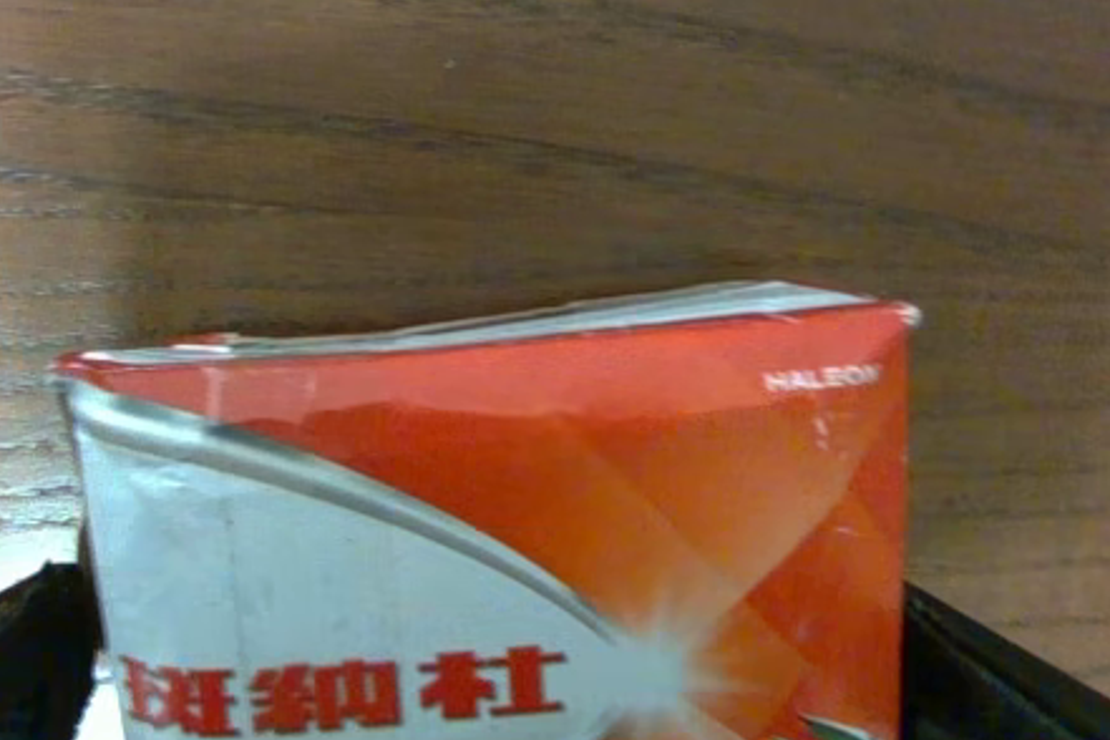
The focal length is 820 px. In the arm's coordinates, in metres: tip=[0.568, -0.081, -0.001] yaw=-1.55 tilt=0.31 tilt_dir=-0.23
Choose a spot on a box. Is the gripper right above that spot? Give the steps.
Box: pixel (494, 544)
Going straight down, the gripper lands at: (466, 636)
Offset right in the picture ≈ 0.000 m
Offset up in the picture ≈ 0.021 m
Picture right, in the arm's axes = (cos(yaw), sin(yaw)) = (cos(-1.55), sin(-1.55)) = (0.021, -1.000)
Picture up, in the arm's axes = (-sin(yaw), cos(yaw)) = (1.000, 0.021)
Move = offset right * picture right + offset up * picture up = 0.000 * (0.021, -1.000) + 0.021 * (1.000, 0.021) = (0.021, 0.000) m
Goal = tip + move = (0.568, -0.081) + (0.021, 0.000) = (0.589, -0.081) m
Length of the move = sqrt(0.021^2 + 0.000^2) = 0.021 m
Lined up (within 0.02 m)? 0.021 >= 0.02, so no
